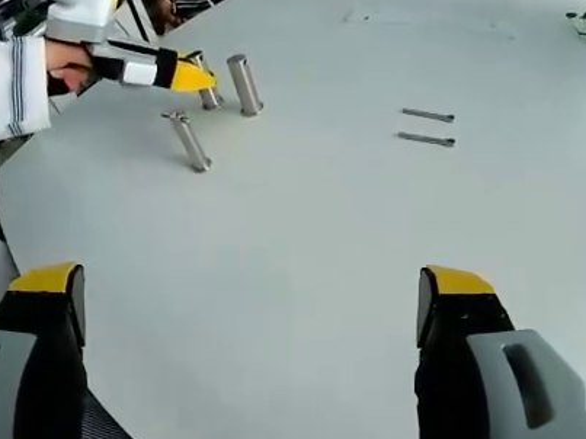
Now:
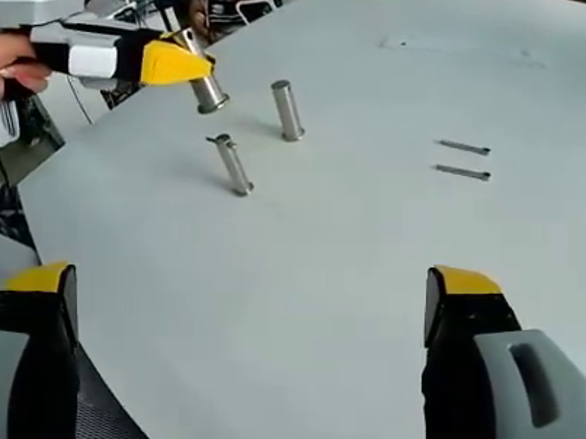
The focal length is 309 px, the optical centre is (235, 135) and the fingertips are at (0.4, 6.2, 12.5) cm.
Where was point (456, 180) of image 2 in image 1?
[419, 148]
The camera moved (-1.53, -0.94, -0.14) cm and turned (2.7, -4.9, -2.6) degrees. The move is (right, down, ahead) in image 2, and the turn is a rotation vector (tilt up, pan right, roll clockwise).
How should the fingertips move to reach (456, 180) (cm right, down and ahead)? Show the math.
Same point in image 1: (419, 148)
Lens distortion: too large to triangulate
Depth by eye ≈ 21.1 cm
Right of the camera ≈ 18.7 cm
Down from the camera ≈ 3.8 cm
Offset = (right, down, depth) - fingertips = (18.7, 3.8, 21.1) - (0.4, 6.2, 12.5) = (18.3, -2.4, 8.6) cm
Between the fingers? no
